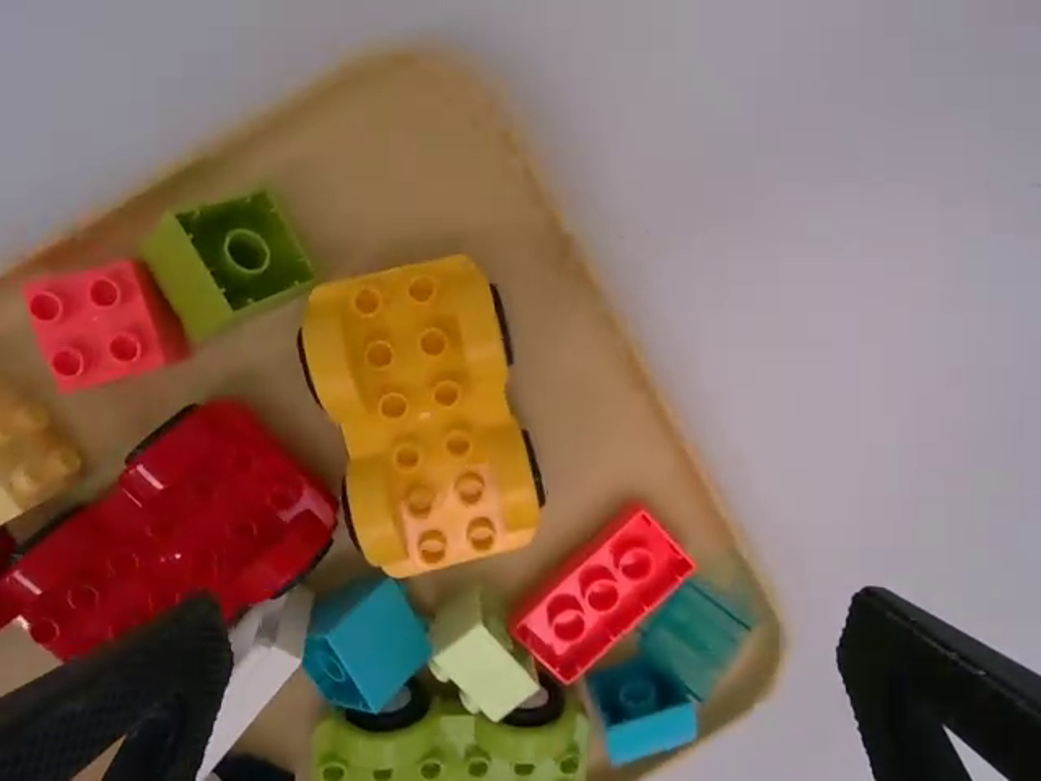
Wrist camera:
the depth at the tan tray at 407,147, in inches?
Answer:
8.0 in
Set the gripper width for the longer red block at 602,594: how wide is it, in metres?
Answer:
0.034 m
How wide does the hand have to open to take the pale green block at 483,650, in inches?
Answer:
1.0 in
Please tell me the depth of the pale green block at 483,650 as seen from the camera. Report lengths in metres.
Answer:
0.205 m
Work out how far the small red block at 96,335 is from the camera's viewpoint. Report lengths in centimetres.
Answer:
18.6 cm
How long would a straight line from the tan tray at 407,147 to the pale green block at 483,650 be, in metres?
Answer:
0.163 m
